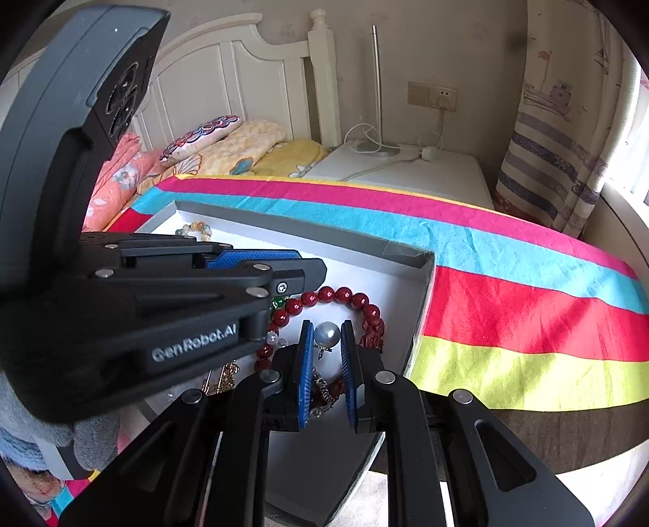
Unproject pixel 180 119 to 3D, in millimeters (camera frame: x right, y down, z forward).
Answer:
(-829, -847, 1056)

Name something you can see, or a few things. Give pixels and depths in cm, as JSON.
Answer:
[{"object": "cloth", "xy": [527, 316], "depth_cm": 14.0}, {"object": "red beads", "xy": [345, 298], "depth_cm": 16.1}]

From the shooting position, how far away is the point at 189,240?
12.2cm

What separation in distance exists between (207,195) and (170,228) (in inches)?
3.46

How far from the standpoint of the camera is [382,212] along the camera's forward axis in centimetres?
24.5

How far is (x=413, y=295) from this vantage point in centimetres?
16.2

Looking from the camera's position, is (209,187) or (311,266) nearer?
(311,266)

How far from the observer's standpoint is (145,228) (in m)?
0.229

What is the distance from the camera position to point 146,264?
0.096 m

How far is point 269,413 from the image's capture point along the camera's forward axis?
66 millimetres

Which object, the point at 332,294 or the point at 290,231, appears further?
the point at 290,231

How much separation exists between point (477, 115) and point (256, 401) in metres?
0.978

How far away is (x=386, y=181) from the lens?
23.66 inches

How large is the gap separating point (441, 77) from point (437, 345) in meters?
0.895

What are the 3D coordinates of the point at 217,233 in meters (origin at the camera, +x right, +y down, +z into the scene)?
(-0.111, -0.035, 0.236)

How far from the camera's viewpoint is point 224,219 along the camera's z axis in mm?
230

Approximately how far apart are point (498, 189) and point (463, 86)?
1.340 feet

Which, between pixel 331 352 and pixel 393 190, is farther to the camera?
pixel 393 190
